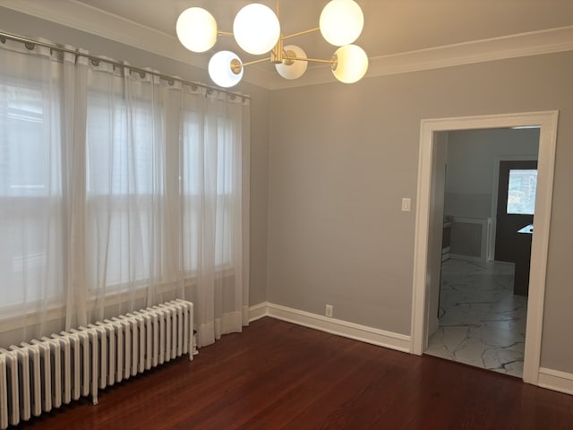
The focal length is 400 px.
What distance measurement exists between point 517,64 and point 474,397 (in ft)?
8.26

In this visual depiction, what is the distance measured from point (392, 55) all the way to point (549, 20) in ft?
3.82

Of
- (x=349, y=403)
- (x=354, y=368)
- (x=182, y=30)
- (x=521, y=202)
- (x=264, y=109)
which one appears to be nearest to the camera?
(x=182, y=30)

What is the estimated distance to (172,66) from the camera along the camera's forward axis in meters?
3.35

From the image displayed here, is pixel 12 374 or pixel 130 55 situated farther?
pixel 130 55

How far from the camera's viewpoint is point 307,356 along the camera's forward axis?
354 centimetres

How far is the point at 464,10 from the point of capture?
8.48 feet

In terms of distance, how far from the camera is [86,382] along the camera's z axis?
264 centimetres

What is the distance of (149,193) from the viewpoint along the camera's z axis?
314 cm

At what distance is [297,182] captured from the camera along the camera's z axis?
167 inches

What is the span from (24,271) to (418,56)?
11.1ft

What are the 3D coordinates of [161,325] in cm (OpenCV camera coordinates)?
(-98, 87, 310)

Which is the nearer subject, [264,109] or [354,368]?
[354,368]

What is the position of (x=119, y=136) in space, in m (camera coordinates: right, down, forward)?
(-1.23, -0.58, 2.92)

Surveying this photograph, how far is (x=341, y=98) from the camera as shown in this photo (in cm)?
387

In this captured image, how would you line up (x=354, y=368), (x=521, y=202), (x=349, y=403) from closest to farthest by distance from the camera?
(x=349, y=403) → (x=354, y=368) → (x=521, y=202)

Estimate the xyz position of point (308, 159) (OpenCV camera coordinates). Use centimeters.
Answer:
(23, -58, 414)

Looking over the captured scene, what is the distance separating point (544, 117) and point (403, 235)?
1.41 metres

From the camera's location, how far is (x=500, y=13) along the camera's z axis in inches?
102

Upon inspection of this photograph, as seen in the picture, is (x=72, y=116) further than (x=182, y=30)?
Yes

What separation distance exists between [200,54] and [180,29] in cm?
175

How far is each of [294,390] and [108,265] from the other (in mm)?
1659

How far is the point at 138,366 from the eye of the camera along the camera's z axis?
3035mm
